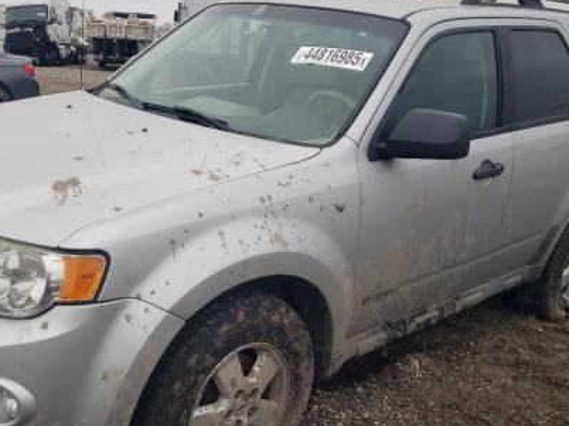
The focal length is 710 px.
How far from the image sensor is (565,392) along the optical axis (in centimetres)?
371

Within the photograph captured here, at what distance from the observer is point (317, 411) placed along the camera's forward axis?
10.6ft

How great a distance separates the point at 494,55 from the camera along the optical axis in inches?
142

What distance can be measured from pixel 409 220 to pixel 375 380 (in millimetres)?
978

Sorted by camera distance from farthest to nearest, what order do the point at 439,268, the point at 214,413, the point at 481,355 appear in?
the point at 481,355
the point at 439,268
the point at 214,413

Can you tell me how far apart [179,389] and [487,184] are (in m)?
1.84

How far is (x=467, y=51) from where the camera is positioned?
11.3 ft

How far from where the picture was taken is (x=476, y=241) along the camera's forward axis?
11.5 feet

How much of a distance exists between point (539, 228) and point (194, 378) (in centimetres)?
240

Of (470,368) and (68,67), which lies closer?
(470,368)

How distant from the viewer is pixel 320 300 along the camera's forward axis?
108 inches

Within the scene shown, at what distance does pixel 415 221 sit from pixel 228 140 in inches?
34.4

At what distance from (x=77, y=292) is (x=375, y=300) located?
142 centimetres

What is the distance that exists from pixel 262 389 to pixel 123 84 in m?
1.80

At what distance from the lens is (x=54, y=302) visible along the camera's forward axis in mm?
2012

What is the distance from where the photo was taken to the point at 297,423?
2873 millimetres

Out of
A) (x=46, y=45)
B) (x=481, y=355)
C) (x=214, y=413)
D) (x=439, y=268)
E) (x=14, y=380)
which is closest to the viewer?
(x=14, y=380)

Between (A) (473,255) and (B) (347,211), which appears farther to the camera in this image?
(A) (473,255)

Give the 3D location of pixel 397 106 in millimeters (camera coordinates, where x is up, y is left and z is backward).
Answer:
(434, -458, -2977)

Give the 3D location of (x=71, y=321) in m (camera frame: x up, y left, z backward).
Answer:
(-0.31, 0.61, -2.00)

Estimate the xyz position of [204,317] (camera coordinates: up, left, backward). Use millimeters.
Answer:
(-346, 264, -2337)

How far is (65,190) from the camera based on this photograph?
2.25 metres

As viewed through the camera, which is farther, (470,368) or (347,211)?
(470,368)
